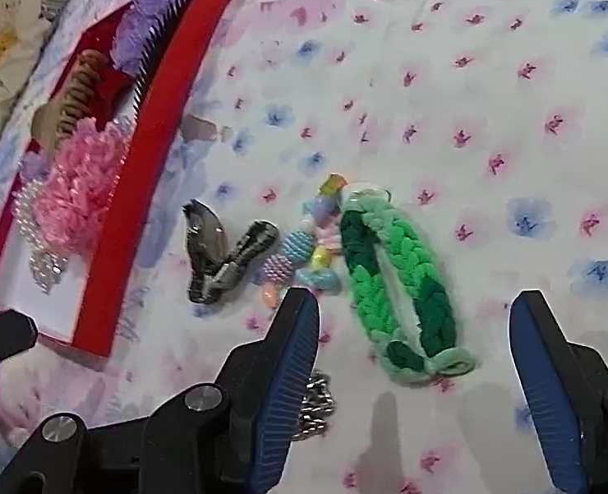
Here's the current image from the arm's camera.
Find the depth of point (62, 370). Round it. It's roughly 31 cm from the lens.
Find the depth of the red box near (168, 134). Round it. It's roughly 32 cm from the lens.
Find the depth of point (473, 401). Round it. It's roughly 14 cm from the lens.
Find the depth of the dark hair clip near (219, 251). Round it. It's roughly 24 cm from the lens.
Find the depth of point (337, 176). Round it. It's roughly 22 cm from the lens.
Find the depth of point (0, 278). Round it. It's roughly 41 cm from the lens.
